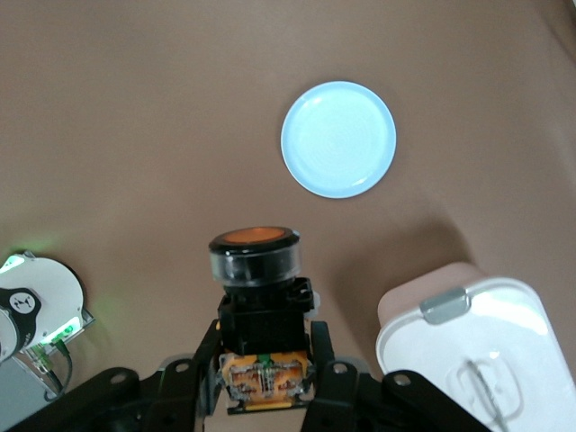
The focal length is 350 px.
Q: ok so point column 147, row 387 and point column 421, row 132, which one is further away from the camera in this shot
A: point column 421, row 132
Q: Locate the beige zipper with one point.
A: not found
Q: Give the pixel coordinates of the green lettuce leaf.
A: not visible
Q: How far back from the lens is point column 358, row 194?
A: 60.6 cm
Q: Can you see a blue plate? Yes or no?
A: yes
